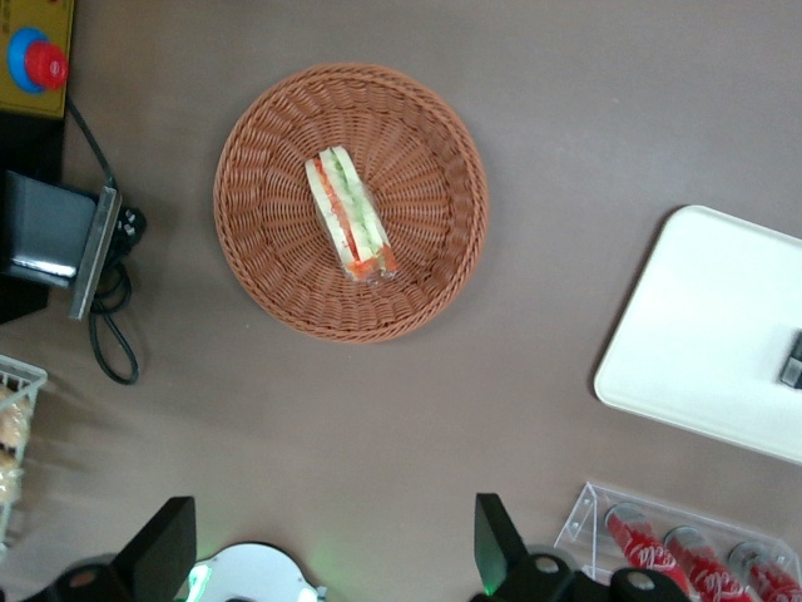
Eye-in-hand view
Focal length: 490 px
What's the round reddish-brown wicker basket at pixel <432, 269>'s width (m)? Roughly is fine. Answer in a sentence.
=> In reality, the round reddish-brown wicker basket at pixel <432, 269> is 0.29 m wide.
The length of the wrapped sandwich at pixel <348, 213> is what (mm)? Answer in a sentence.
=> End to end, the wrapped sandwich at pixel <348, 213> spans about 150 mm.
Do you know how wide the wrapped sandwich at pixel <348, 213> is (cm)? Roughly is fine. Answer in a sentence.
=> The real width of the wrapped sandwich at pixel <348, 213> is roughly 5 cm.
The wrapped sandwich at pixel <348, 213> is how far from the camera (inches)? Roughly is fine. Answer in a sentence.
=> From the viewpoint of this photo, the wrapped sandwich at pixel <348, 213> is 19 in away.
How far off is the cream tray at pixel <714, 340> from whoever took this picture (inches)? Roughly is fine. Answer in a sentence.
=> The cream tray at pixel <714, 340> lies at roughly 24 in from the camera.
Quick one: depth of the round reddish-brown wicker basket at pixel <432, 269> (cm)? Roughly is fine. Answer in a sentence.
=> The range from the camera to the round reddish-brown wicker basket at pixel <432, 269> is 57 cm.
